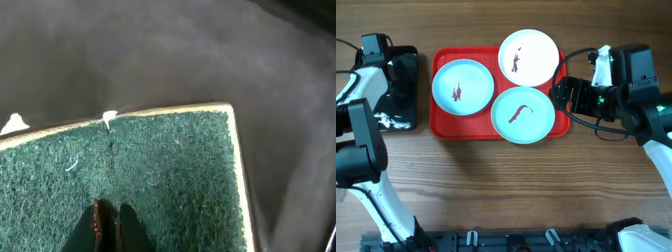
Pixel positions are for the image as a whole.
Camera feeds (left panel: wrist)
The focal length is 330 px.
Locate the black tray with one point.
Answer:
[260,19]

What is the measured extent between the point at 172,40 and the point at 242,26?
0.02m

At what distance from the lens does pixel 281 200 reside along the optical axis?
12.2 centimetres

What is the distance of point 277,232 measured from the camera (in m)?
0.12

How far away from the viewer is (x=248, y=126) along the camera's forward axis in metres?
0.12

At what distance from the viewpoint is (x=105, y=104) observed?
109 mm

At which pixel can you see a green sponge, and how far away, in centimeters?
[11,198], 10.3 centimeters

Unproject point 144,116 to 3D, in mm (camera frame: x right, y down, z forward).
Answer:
(-8, -3, 109)

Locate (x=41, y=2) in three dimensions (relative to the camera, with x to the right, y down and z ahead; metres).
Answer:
(-0.042, -0.041, 0.101)

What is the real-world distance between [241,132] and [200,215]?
3.2 cm

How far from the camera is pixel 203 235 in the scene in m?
0.12

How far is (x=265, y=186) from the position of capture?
0.396 ft

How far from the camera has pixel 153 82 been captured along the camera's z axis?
0.11 metres

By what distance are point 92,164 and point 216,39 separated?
0.06m

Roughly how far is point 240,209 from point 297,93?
4.4 centimetres

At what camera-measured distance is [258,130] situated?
11.8cm
